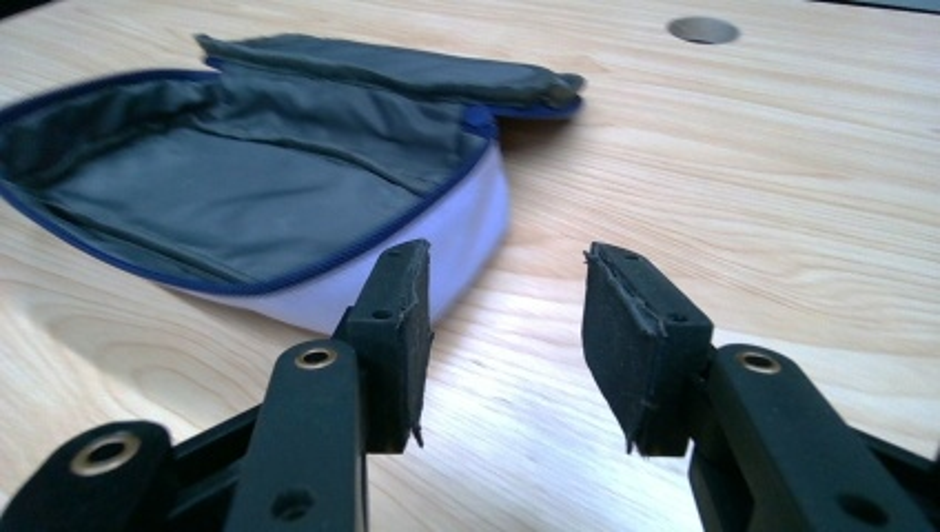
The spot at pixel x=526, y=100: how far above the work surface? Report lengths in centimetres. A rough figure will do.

4 centimetres

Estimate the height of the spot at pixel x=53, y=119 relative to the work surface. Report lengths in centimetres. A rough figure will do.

4 centimetres

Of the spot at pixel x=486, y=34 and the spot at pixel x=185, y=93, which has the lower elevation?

the spot at pixel x=486, y=34

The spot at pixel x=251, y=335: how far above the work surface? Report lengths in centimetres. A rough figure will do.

0 centimetres

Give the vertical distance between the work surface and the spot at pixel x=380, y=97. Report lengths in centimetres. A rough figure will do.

3 centimetres

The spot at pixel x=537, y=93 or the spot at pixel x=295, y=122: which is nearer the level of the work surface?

the spot at pixel x=295, y=122

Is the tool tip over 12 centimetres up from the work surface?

no

